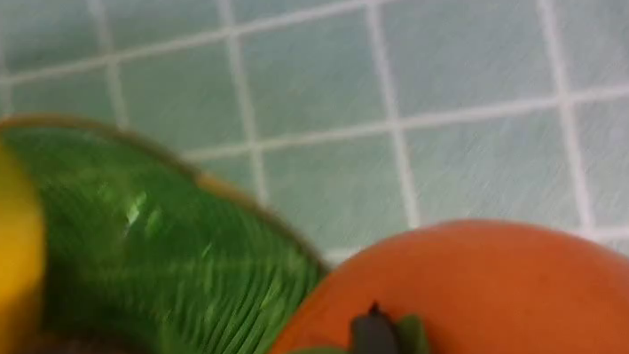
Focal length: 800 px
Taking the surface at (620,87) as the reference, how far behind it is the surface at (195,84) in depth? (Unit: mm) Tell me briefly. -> 46 millimeters.
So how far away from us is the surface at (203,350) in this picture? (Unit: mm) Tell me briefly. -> 268 millimeters.
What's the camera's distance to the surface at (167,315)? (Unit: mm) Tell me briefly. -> 272 millimeters from the camera.
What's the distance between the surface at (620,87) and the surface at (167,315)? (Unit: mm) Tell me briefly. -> 158 millimeters or so.
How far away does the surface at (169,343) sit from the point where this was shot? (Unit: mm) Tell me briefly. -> Around 273 millimeters.
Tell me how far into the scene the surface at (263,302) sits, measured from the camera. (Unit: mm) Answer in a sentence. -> It's 253 millimeters away.
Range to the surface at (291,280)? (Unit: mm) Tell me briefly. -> About 247 millimeters.
